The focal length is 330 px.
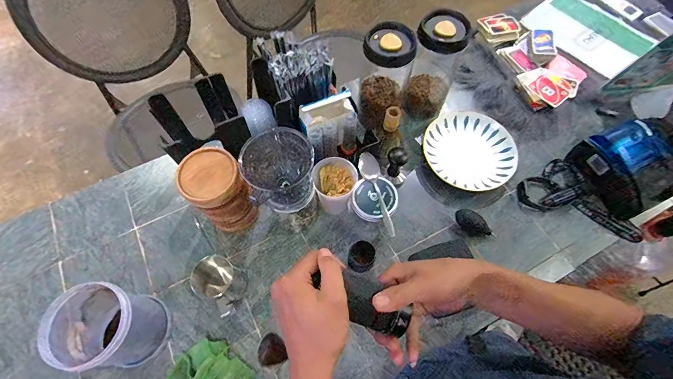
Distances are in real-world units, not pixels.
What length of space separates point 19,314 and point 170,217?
1.019ft

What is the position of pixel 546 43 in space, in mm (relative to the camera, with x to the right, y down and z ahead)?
(557, -387, 888)

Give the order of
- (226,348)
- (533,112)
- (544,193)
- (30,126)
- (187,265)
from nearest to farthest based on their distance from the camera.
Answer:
(226,348) → (187,265) → (544,193) → (533,112) → (30,126)

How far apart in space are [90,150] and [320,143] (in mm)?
2026

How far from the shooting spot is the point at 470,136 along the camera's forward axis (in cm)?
79.6

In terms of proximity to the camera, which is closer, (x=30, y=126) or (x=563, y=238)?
(x=563, y=238)

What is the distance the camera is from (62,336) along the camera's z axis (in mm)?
494

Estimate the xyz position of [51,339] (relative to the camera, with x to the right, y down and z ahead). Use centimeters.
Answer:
(-40.1, 21.1, 47.1)

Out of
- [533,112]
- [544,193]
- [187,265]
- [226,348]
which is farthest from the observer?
[533,112]

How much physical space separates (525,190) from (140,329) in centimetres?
81.9

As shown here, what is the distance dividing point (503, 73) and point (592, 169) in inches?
13.00

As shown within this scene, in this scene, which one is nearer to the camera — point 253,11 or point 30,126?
point 253,11

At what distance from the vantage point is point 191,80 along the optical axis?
1227 mm

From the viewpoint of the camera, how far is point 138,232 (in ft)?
2.279

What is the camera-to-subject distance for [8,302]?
25.19 inches

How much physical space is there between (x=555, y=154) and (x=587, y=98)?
22.3cm

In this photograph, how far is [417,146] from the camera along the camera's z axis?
793 millimetres

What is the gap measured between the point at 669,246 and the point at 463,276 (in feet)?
5.428

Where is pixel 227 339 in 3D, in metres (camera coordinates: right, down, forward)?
(-0.195, 0.268, 0.599)

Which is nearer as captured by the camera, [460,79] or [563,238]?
[563,238]

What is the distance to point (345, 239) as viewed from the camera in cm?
69.0

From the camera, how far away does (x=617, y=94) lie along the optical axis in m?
0.867

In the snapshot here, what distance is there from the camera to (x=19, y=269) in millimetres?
669
